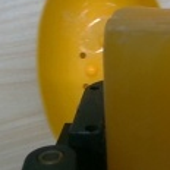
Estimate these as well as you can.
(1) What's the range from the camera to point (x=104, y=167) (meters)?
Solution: It's about 0.08 m away.
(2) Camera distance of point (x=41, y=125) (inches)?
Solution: Its depth is about 9 in.
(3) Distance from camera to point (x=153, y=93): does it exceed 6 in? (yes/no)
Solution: no
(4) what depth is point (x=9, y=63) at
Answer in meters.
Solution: About 0.24 m.
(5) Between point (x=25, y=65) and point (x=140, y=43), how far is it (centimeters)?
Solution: Roughly 18 cm.
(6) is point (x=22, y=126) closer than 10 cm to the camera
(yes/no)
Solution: no
